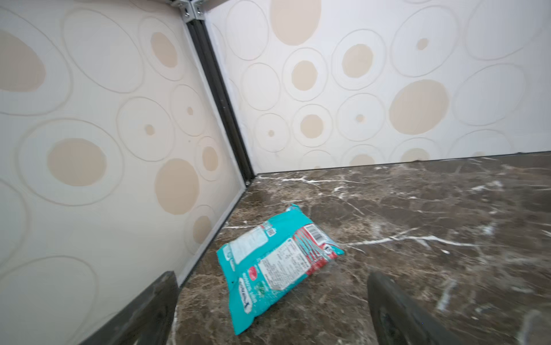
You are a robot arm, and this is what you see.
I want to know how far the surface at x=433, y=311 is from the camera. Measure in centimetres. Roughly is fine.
The surface at x=433, y=311 sits about 20cm away.
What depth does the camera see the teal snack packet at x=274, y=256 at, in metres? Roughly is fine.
0.27m or so.
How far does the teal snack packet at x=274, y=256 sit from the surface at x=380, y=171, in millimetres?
Around 296mm.
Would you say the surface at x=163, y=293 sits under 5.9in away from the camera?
yes
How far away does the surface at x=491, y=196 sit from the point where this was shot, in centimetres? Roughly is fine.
About 29cm.
